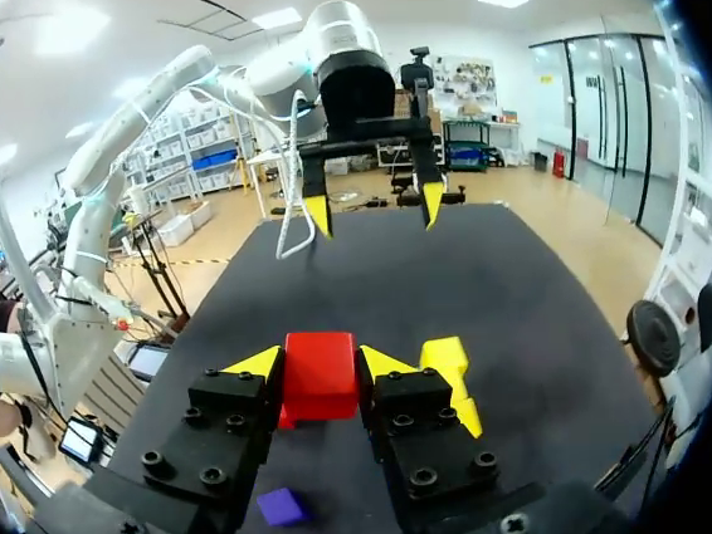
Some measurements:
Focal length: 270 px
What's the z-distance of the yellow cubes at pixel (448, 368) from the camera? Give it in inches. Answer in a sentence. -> The scene depth at the yellow cubes at pixel (448, 368) is 7.2 inches.
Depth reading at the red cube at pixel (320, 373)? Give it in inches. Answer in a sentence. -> The camera is separated from the red cube at pixel (320, 373) by 3.7 inches.
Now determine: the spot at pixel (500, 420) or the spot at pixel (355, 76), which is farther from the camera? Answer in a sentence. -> In this photo, of the spot at pixel (500, 420) and the spot at pixel (355, 76), the more distant one is the spot at pixel (500, 420).
